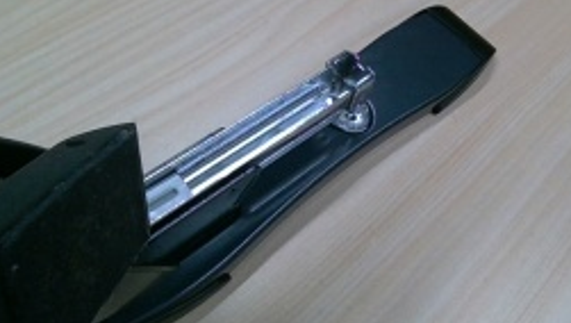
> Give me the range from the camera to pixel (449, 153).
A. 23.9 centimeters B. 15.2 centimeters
A
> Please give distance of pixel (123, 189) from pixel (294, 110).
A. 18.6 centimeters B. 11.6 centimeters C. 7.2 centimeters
B
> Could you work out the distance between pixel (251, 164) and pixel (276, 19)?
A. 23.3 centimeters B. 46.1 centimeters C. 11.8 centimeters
C
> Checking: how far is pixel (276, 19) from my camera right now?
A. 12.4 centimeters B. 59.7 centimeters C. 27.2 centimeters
C
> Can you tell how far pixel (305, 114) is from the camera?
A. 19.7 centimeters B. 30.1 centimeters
A
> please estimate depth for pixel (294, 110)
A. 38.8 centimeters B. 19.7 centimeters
B
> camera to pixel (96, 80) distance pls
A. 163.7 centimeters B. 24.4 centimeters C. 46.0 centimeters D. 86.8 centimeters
B
